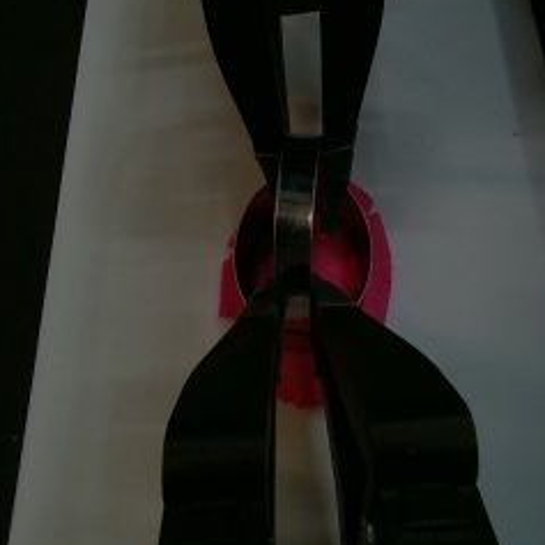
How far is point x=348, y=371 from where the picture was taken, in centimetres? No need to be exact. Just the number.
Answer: 9
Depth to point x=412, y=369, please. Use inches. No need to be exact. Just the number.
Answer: 3
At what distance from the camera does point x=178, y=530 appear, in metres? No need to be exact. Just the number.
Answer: 0.07
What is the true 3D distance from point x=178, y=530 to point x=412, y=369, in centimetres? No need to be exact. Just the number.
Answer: 6
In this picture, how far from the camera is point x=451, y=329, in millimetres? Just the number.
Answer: 151
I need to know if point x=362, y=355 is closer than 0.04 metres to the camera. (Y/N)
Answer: N.
